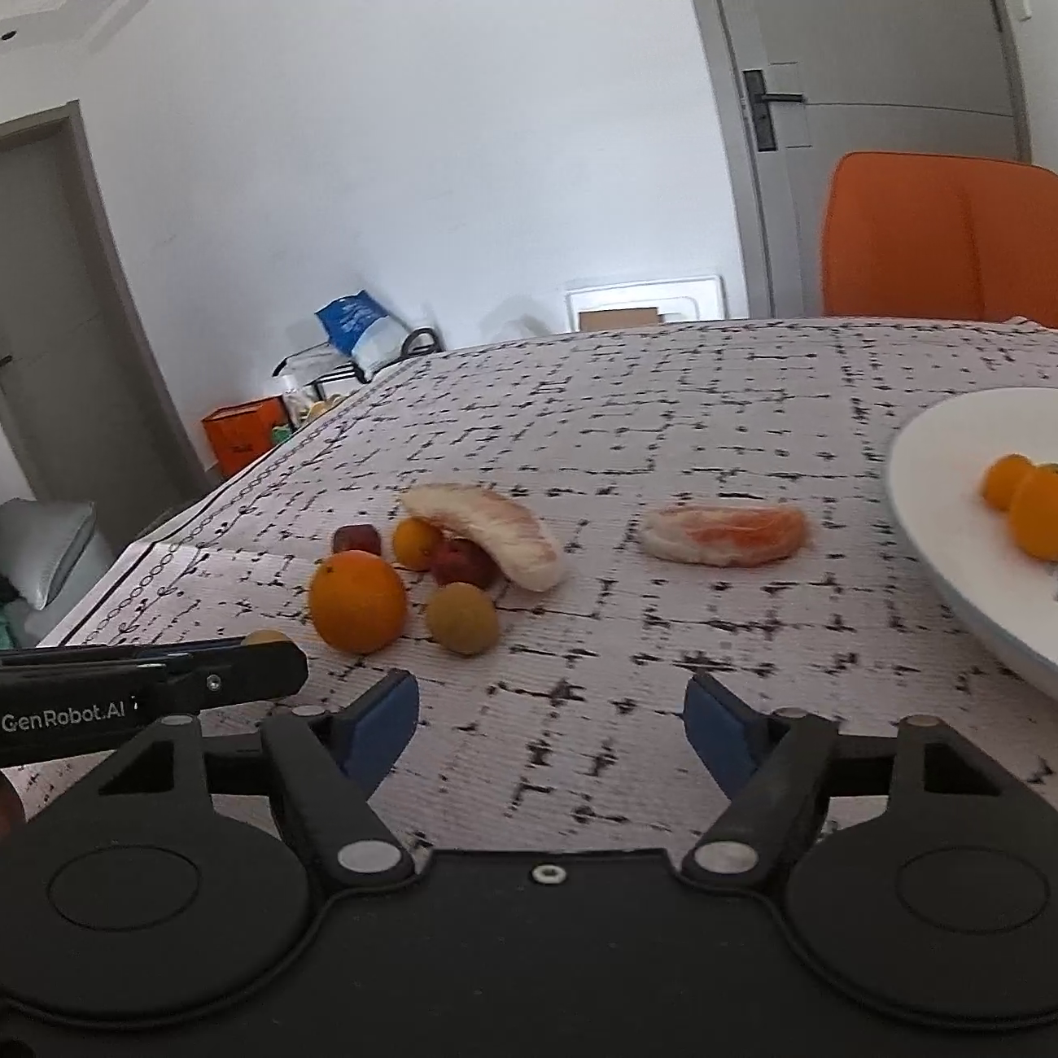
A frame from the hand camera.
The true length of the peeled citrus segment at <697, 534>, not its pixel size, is 0.067 m.
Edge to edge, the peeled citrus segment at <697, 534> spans 0.022 m.
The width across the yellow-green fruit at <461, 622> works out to 0.026 m.
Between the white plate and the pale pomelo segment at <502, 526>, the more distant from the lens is the pale pomelo segment.
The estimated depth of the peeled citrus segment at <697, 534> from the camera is 0.225 m.
